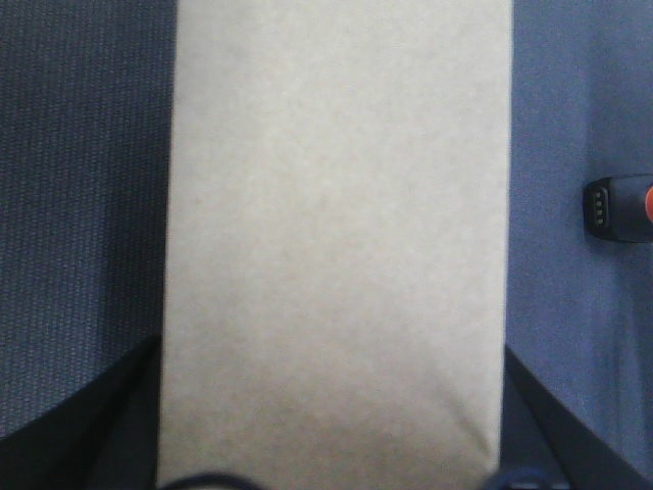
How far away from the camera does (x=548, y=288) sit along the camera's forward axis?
0.888 ft

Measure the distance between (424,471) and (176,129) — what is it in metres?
0.07

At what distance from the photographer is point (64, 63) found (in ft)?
0.54

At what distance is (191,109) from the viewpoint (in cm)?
8.2

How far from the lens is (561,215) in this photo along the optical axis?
0.923 ft

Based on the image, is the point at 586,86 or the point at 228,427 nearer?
the point at 228,427

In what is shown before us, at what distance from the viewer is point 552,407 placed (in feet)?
0.27

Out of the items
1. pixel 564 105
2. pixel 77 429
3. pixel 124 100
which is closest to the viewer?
pixel 77 429

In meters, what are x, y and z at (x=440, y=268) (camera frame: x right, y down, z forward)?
(0.020, 0.007, 0.079)

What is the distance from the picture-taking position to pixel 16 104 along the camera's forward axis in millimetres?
159

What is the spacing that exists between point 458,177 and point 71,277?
133 millimetres

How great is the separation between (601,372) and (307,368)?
0.28 meters

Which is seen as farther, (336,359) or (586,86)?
(586,86)

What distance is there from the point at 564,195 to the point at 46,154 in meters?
0.26

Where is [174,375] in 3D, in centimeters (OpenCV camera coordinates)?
(-2.2, 2.3, 7.9)

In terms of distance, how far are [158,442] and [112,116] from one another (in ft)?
0.40

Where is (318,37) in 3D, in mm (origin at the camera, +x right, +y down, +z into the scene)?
(0, -31, 81)

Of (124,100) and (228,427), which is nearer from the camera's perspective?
(228,427)

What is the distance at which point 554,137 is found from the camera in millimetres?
288

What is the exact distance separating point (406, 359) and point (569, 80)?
273 millimetres

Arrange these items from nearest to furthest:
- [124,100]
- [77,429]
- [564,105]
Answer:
1. [77,429]
2. [124,100]
3. [564,105]

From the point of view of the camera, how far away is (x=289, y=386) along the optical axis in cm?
7.8

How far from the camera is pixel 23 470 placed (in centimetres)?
6.1
